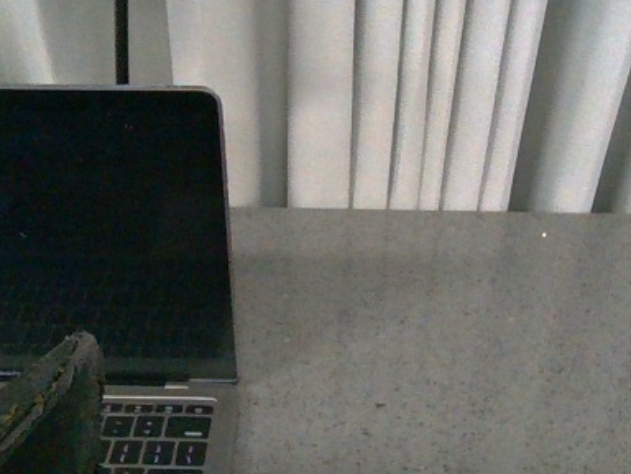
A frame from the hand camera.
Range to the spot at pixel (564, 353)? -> 47.3cm
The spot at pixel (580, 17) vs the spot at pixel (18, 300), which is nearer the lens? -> The spot at pixel (18, 300)
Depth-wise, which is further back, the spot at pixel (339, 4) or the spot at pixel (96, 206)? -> The spot at pixel (339, 4)
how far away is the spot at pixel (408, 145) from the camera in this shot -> 59.3cm
